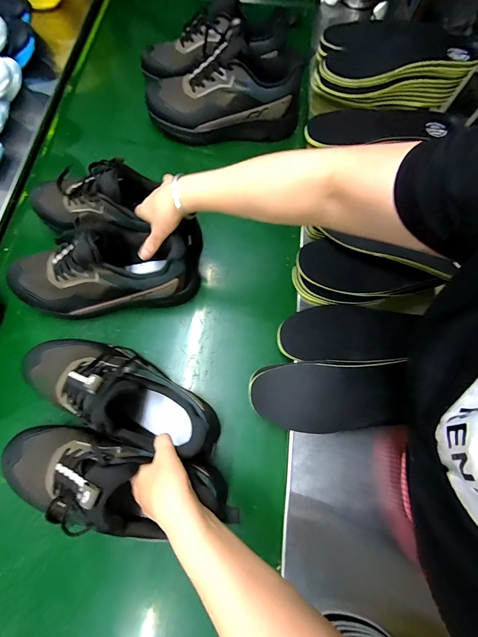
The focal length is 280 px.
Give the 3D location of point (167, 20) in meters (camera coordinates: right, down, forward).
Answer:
(-0.238, -0.973, 0.925)

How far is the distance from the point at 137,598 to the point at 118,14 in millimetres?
1619

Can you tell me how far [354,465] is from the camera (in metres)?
0.420

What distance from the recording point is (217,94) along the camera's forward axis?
544 millimetres

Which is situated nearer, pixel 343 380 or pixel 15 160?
pixel 343 380

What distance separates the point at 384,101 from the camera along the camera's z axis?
0.626 meters

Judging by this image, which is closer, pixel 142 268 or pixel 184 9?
pixel 142 268

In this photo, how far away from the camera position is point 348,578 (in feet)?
1.760

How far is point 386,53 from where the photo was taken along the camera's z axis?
0.649 metres

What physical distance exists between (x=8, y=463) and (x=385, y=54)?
1040mm

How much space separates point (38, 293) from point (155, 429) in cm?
28.2

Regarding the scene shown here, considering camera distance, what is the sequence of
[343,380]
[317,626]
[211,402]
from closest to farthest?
[317,626], [343,380], [211,402]

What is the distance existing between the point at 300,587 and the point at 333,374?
434 mm

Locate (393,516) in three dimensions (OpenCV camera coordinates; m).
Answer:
(0.225, 0.291, 0.418)

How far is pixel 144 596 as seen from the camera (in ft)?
1.783

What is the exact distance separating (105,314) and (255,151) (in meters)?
0.486

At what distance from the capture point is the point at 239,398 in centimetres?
47.2

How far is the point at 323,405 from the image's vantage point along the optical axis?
1.349 ft

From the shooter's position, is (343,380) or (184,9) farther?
(184,9)

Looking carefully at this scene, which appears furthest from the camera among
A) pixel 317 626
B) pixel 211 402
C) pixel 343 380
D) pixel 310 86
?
pixel 310 86

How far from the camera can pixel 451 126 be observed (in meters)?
0.585

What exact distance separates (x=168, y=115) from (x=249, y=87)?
17.1cm

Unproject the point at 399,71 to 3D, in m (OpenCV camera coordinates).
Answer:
(0.305, -0.474, 0.571)
